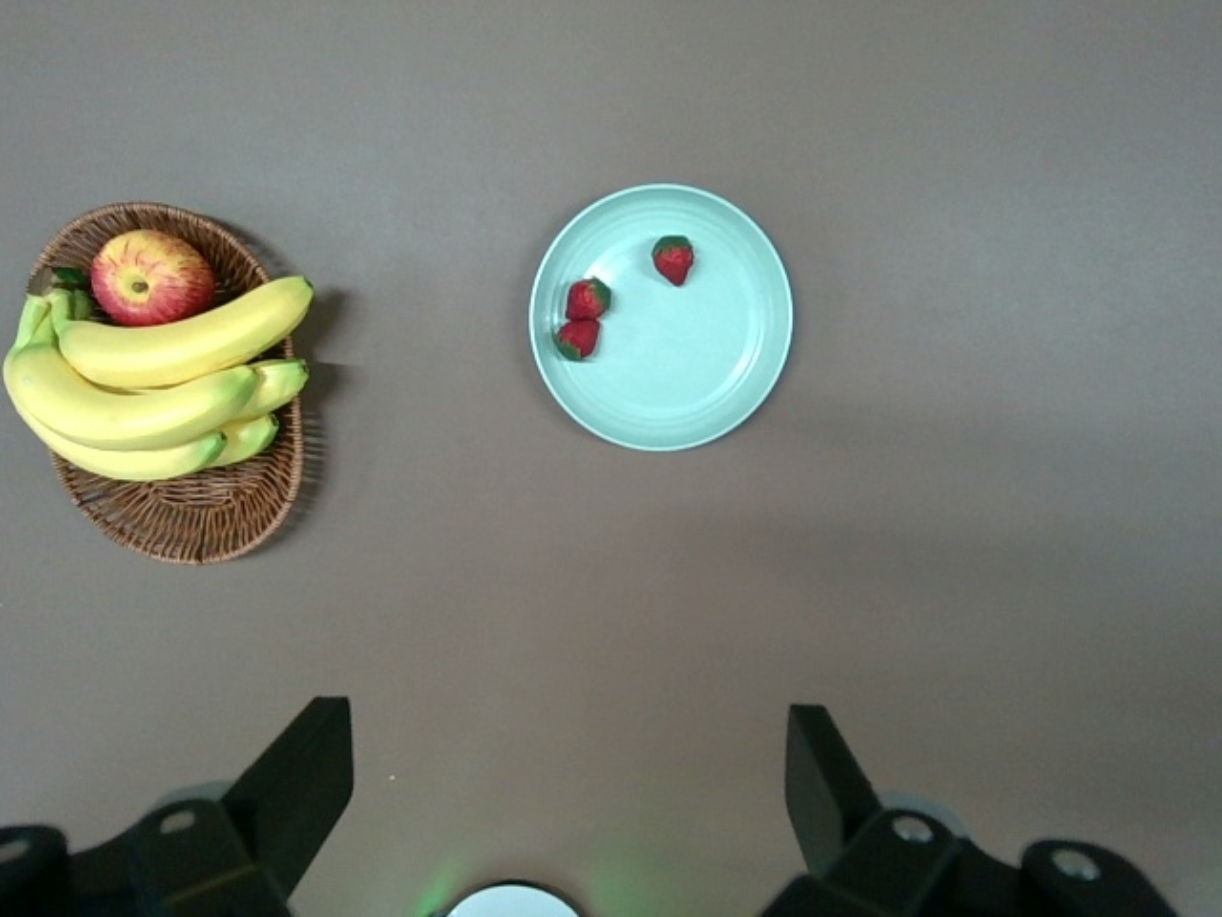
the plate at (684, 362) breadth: 7.8 in
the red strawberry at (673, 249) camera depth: 21.2 in
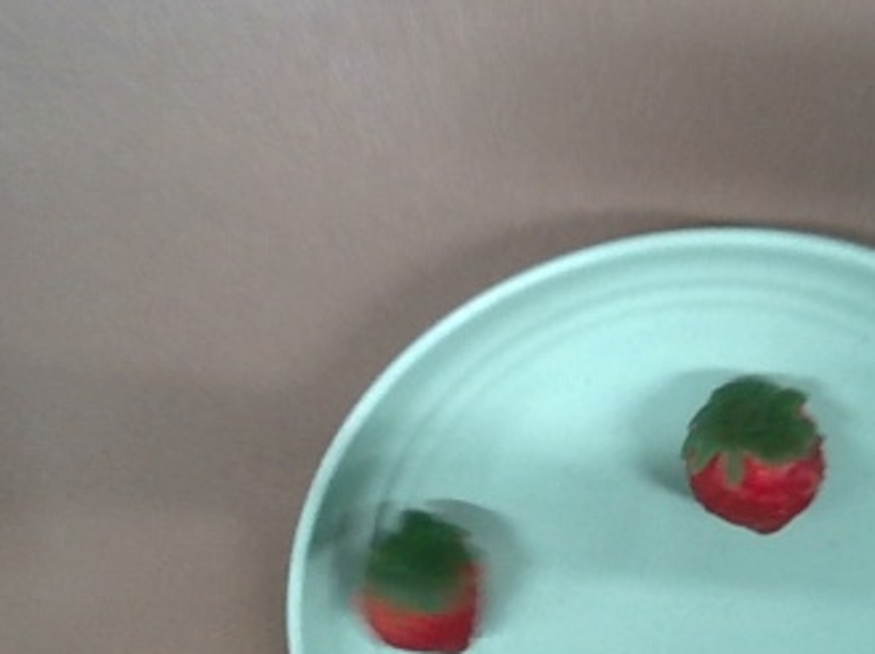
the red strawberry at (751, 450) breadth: 1.2 in
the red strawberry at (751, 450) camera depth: 8.6 in
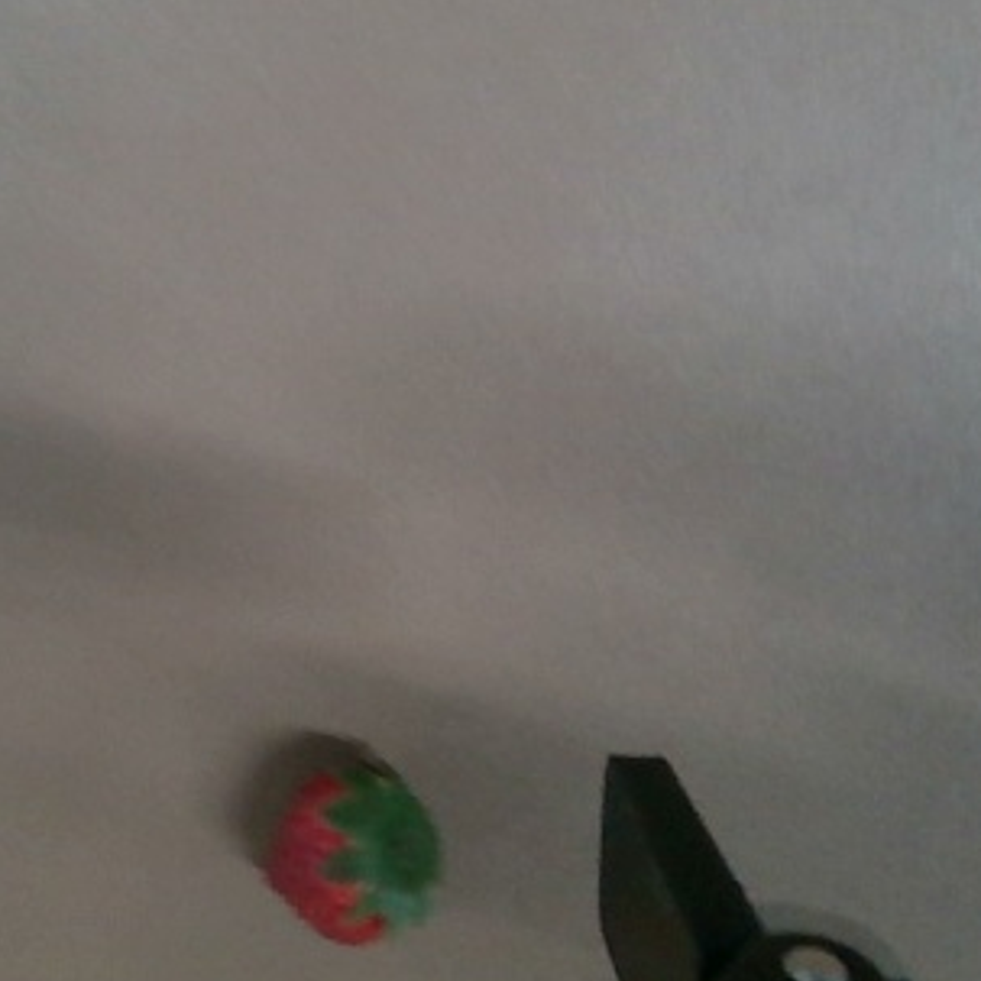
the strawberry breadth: 1.2 in
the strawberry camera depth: 8.9 in
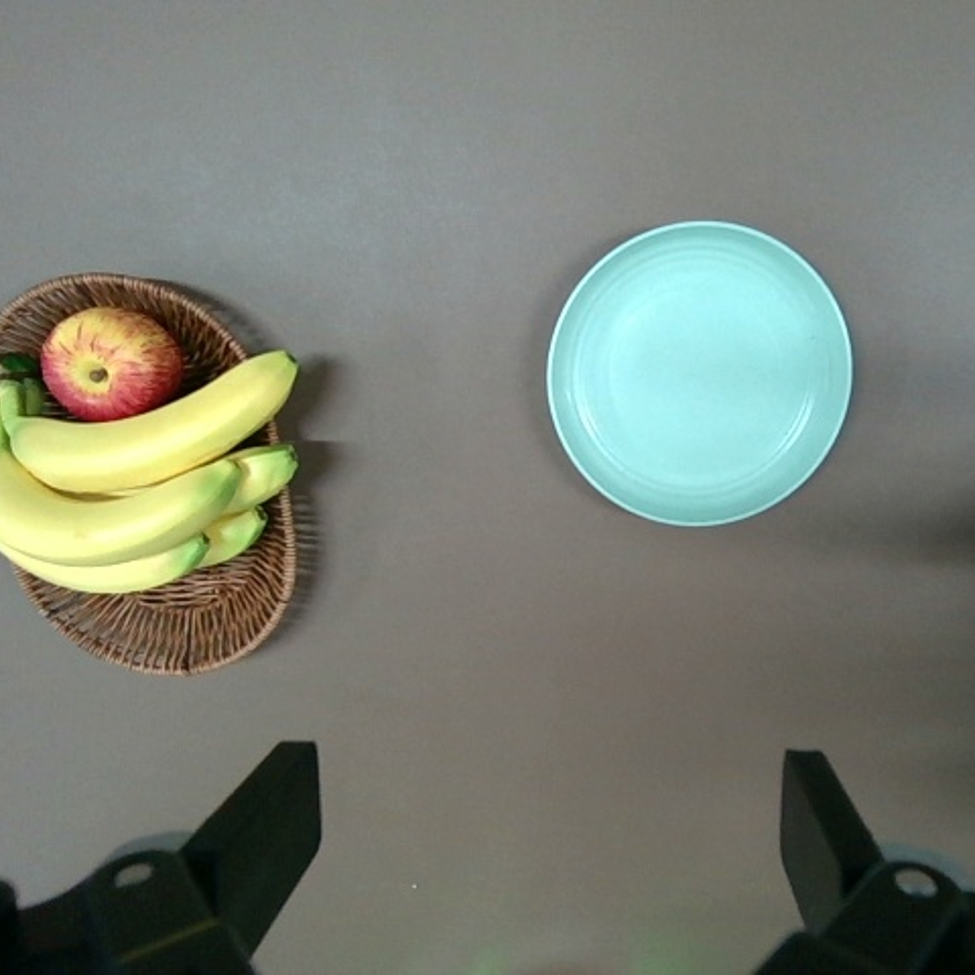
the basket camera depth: 22.7 in
